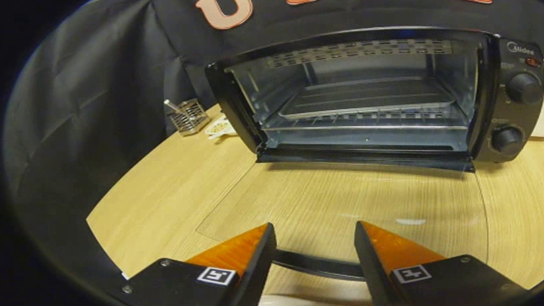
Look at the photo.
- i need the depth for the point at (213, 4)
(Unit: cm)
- approx. 68.0 cm
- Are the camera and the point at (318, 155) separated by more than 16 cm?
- yes
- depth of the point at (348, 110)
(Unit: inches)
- approx. 11.1 in
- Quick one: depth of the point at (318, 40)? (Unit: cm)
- approx. 17.8 cm
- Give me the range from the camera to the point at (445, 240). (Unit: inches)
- approx. 5.6 in
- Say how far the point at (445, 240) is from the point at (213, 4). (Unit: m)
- approx. 1.074 m
